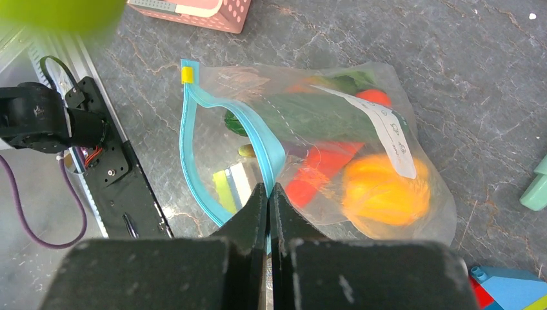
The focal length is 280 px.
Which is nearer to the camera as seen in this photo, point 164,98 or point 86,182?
point 164,98

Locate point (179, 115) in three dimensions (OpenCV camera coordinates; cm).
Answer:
(-15.0, -6.5, 44.9)

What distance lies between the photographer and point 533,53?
1.016 ft

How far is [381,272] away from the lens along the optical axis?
0.104 feet

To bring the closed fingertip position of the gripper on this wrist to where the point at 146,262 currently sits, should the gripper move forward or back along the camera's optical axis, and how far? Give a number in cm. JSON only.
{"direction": "back", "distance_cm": 11.7}

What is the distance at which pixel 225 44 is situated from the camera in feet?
1.401

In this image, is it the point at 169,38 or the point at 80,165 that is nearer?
the point at 169,38

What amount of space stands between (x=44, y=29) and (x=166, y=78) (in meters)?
0.318

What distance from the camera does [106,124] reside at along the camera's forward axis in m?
0.479

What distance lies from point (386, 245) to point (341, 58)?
1.235ft

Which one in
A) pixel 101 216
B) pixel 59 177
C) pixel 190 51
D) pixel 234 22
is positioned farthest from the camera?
pixel 59 177

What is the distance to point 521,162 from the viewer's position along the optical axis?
310 millimetres

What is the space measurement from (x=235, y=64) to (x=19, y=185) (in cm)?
51.9

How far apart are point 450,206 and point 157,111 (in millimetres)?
445

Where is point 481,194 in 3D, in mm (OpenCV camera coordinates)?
(243, 45, 321)

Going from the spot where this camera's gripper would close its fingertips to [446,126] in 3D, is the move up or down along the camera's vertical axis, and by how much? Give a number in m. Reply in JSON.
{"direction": "up", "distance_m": 0.052}

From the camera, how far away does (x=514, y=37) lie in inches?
12.41

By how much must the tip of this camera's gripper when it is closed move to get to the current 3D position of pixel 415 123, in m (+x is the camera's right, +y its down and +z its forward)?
(0.179, -0.057, 0.194)

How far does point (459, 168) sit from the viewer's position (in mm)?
328

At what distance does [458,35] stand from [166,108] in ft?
1.386

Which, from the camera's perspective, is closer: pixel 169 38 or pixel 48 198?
pixel 169 38

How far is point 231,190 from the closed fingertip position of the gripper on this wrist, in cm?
23.8

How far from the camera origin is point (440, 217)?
326mm

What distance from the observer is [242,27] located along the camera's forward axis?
417 mm

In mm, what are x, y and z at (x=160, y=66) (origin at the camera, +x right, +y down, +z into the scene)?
(-185, -148, 463)

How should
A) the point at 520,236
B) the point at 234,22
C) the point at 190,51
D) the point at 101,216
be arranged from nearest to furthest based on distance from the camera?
the point at 520,236 → the point at 234,22 → the point at 190,51 → the point at 101,216

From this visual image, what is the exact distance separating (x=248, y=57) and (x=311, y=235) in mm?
377
